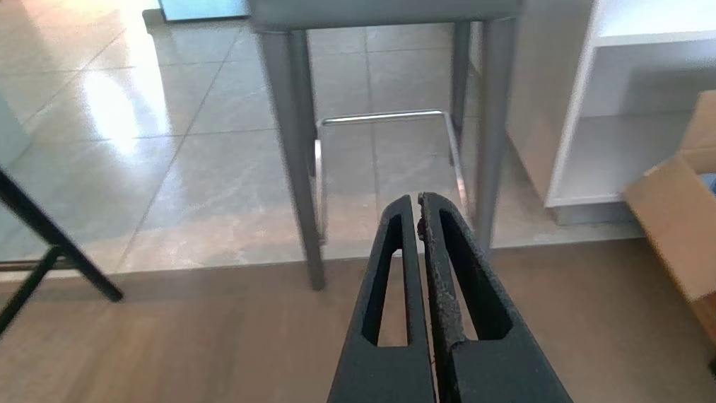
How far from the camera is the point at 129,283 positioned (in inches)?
40.11

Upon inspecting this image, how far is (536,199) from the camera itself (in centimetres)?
113.0

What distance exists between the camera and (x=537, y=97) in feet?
3.180

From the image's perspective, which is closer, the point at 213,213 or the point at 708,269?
the point at 708,269

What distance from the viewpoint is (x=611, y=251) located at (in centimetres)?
97.3

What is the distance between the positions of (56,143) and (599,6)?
1579 mm

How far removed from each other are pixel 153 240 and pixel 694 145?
3.944 feet

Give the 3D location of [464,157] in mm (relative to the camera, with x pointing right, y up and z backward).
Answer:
(306, 126, -1294)

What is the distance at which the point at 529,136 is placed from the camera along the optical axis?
3.398ft

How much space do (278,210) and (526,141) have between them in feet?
2.072

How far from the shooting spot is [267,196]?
1221 mm

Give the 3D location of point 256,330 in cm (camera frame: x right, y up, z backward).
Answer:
(-19.8, -25.4, -89.8)

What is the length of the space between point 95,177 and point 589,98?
1384 millimetres

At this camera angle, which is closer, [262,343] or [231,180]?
[262,343]

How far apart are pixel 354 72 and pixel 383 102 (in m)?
0.273

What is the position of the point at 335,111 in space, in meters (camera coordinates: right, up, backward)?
(-0.074, 0.302, -1.555)

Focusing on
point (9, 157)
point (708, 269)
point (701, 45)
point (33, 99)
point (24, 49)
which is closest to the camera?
point (708, 269)

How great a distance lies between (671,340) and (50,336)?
1.201 meters

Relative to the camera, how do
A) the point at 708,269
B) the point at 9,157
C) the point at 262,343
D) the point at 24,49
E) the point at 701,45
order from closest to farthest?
the point at 708,269, the point at 262,343, the point at 701,45, the point at 9,157, the point at 24,49

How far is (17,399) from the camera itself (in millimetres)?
827

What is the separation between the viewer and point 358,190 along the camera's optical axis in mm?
1214

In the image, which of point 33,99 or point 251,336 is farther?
point 33,99

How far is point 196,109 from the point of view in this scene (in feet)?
5.381
